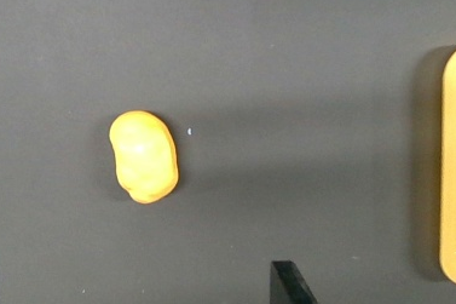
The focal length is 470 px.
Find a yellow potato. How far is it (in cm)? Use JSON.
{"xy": [140, 137], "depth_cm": 44.9}
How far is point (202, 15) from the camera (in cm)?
47.6
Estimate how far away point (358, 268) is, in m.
0.525
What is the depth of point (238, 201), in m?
0.512
